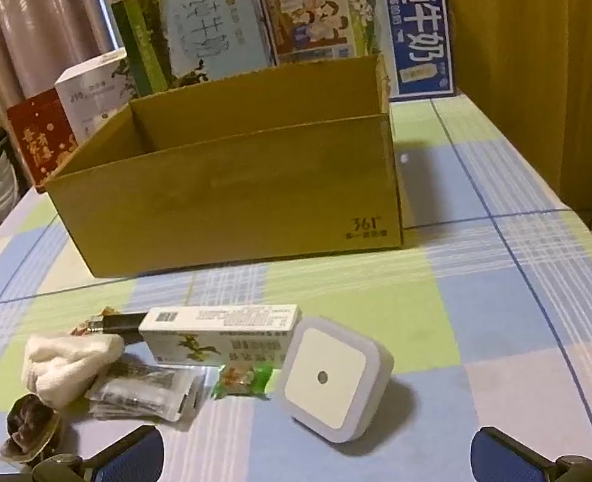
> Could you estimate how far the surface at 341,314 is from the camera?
36.9 centimetres
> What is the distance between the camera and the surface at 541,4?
70.6 centimetres
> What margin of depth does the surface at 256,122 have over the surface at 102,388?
26.2 centimetres
